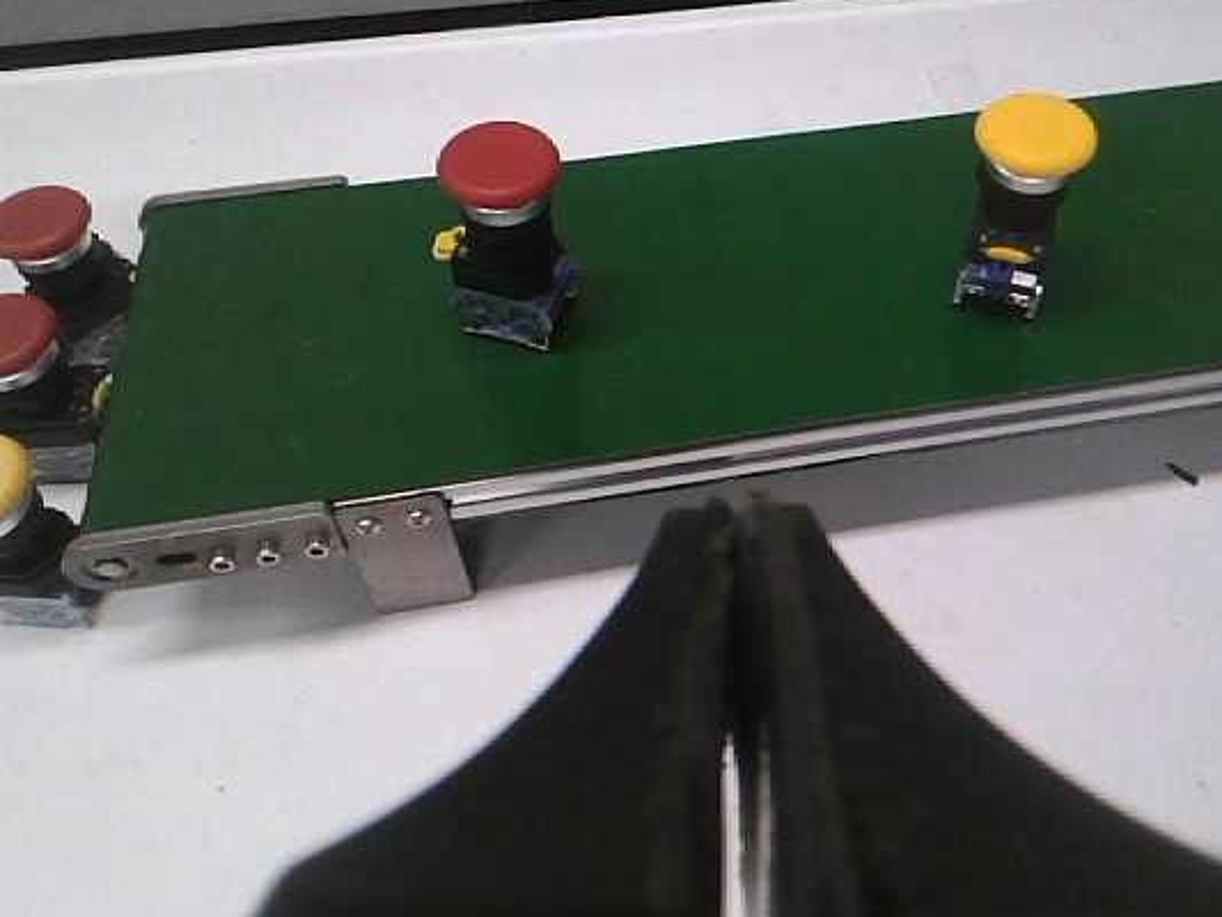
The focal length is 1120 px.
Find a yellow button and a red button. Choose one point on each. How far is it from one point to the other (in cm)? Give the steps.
Yellow button: at (1032, 134), depth ≈ 35.8 cm
Red button: at (500, 166), depth ≈ 34.9 cm
Difference across the image ≈ 16.7 cm
Depth difference = 35.8 - 34.9 = 0.9 cm
Straight-line distance = √(difference across the image² + depth difference²) = √(16.7² + 0.9²) = 16.7 cm
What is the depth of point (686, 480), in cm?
37.9
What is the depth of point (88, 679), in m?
0.388
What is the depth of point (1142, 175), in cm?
45.3
